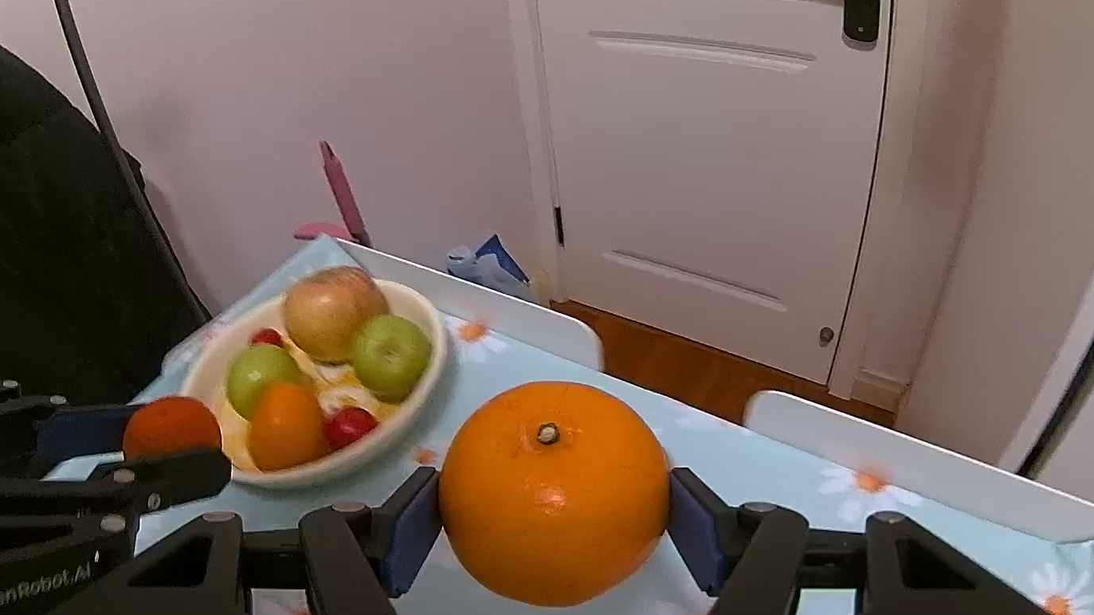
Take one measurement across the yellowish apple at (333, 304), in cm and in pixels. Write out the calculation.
Physical span ≈ 7.1 cm
Endpoints: (298, 347), (363, 271)
Span in the image = √((363 - 298)² + (347 - 271)²) = 100 px
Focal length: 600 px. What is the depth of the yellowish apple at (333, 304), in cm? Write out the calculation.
Distance from the camera = focal length × physical span / span in the image = 600 × 7.1 / 100 = 42.6 cm
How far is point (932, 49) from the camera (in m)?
0.774
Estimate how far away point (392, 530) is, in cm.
10.1
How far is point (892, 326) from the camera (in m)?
1.148
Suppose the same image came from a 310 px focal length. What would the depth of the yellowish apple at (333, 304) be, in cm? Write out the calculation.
Distance from the camera = focal length × physical span / span in the image = 310 × 7.1 / 100 = 22.0 cm
